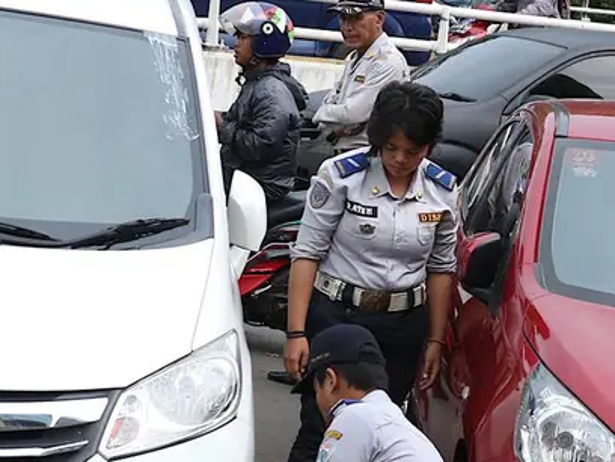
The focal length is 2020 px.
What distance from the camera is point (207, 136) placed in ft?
21.1

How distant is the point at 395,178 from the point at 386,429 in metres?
1.60

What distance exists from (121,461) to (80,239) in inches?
33.8

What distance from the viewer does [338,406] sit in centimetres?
583

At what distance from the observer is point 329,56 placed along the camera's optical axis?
19.6m

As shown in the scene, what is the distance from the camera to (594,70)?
1245 cm

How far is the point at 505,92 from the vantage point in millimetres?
12370

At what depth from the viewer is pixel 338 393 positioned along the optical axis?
584 cm

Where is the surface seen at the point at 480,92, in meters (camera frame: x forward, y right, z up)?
(12.56, 1.07, 0.85)

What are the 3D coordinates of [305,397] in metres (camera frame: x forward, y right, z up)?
(7.18, -0.01, -0.59)

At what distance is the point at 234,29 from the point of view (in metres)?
9.60

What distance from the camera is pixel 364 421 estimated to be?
18.7 ft

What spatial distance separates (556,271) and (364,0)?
381 centimetres

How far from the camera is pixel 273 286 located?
10386 mm

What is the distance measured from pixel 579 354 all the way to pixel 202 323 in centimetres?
116

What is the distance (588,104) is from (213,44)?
31.4 ft

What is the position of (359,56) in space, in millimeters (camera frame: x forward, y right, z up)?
(10110, 260, 863)
